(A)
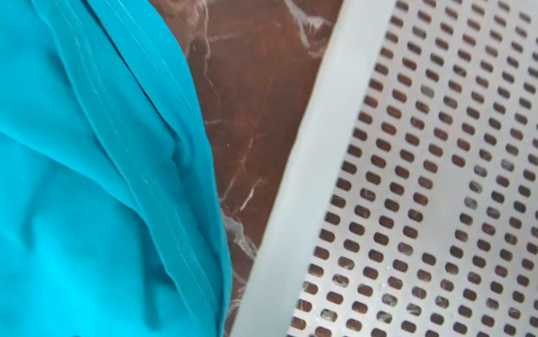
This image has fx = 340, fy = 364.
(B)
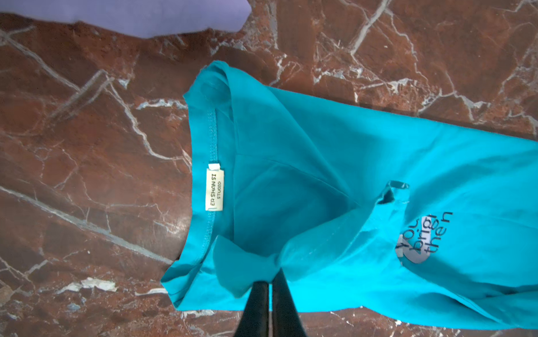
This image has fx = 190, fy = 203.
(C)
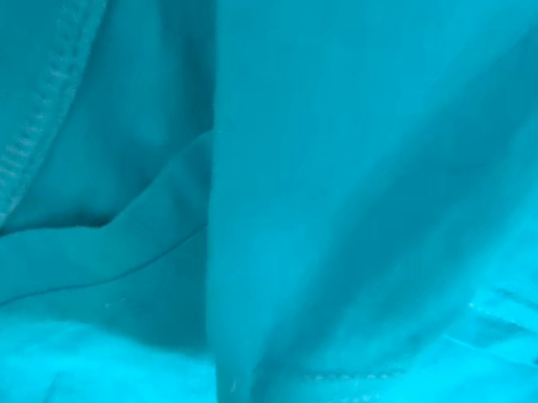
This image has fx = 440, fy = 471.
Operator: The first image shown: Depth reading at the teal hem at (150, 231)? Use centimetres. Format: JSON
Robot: {"result_cm": 14.0}
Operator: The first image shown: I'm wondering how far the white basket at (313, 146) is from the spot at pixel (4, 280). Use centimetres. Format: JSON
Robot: {"result_cm": 12.5}
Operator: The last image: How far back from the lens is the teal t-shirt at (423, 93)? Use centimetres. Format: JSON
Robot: {"result_cm": 9.0}
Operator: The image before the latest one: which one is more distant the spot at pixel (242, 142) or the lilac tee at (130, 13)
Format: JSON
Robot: {"result": "spot at pixel (242, 142)"}
